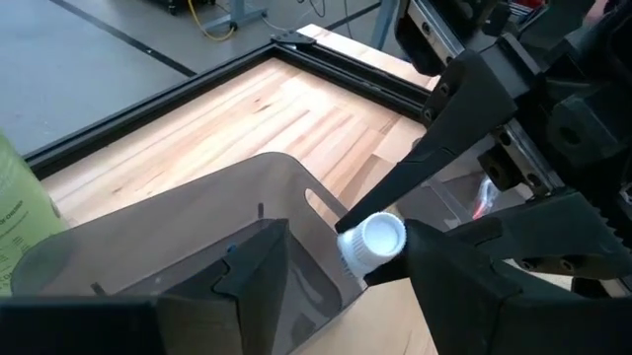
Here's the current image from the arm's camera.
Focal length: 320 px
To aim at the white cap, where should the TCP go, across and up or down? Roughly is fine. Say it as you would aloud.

right eight millimetres and down zero millimetres

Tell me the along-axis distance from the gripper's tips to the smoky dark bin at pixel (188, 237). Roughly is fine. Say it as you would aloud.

one hundred forty millimetres

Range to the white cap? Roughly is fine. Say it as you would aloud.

one hundred eight millimetres

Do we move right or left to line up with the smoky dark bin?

left

